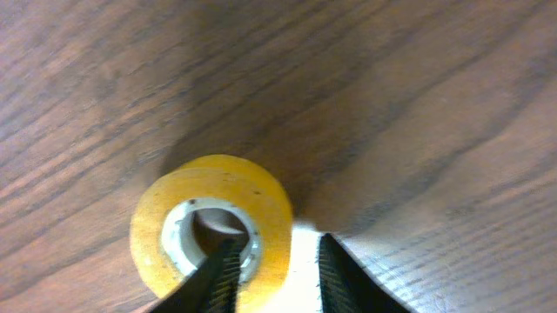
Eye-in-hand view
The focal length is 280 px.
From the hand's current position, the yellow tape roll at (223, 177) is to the left.
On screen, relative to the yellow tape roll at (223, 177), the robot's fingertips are lower.
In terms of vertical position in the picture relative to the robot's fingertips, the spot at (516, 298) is further down.
